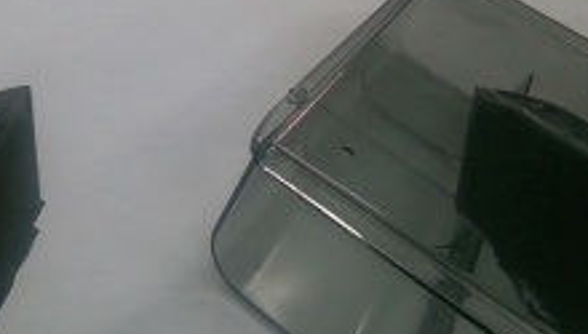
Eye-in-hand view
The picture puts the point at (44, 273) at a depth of 140 mm.
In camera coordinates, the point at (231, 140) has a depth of 206 mm.
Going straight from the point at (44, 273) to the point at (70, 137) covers 49 mm.
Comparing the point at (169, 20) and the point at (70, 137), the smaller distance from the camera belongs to the point at (70, 137).
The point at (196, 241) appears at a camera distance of 169 mm.
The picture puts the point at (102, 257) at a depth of 151 mm.
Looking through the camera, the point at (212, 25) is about 252 mm away.
